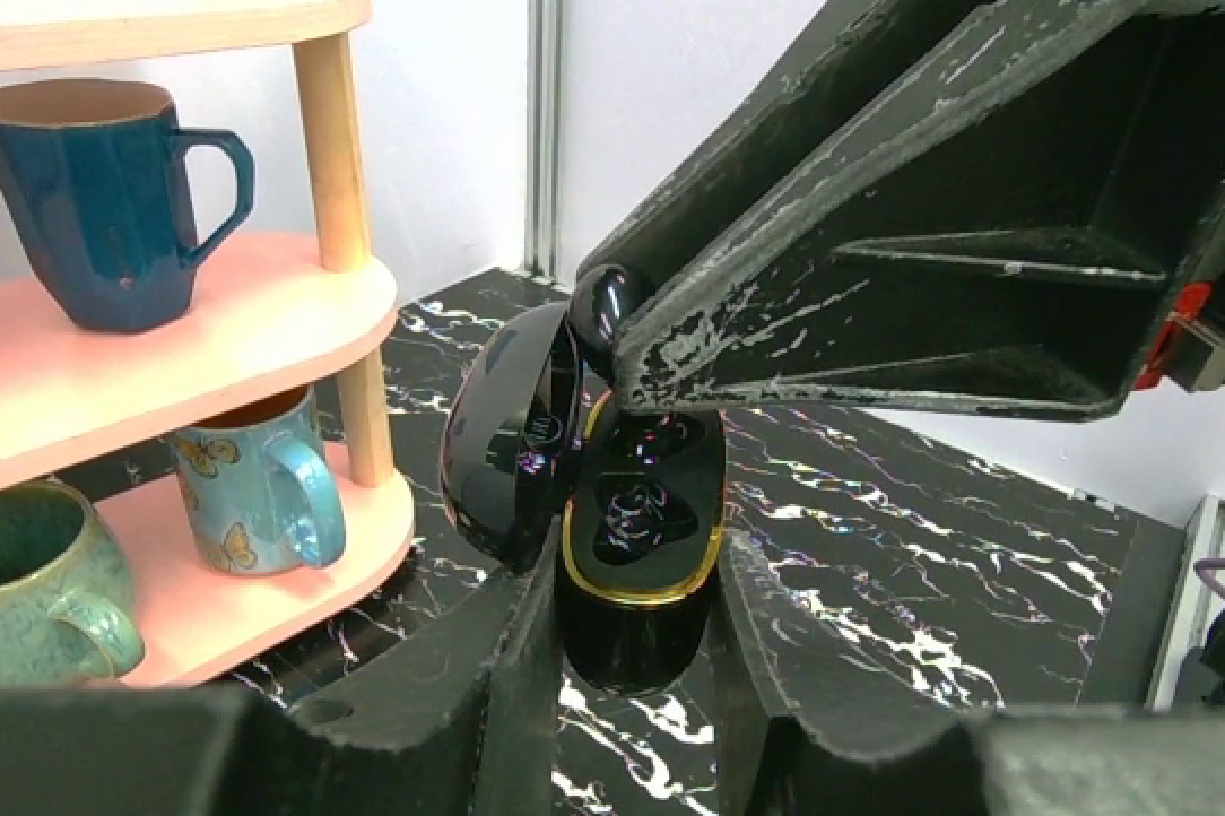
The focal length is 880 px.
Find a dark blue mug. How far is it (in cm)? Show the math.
Pixel: (87, 150)
Edges: (88, 79), (182, 314)
Span in the image = sqrt((182 - 88)^2 + (314 - 79)^2) = 253 px
True span: about 12.3 cm
Distance from the camera = focal length * true span / span in the image = 880 * 12.3 / 253 = 42.8 cm
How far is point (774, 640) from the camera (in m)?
0.094
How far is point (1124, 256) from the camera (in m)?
0.126
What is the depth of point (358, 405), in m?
0.592
